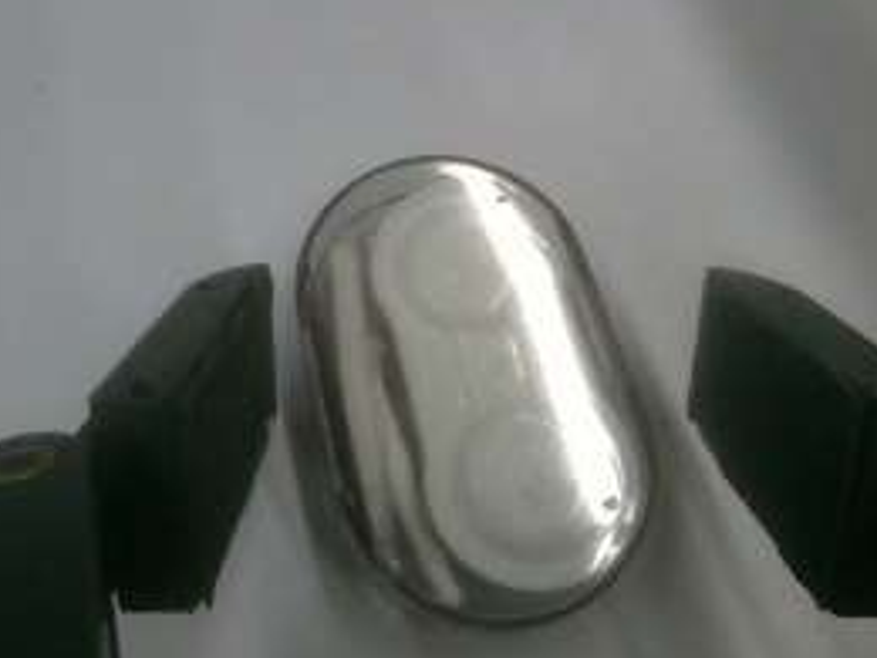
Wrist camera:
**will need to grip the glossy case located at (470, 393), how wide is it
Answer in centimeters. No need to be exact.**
4 cm

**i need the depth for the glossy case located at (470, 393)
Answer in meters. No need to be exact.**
It's 0.09 m away.

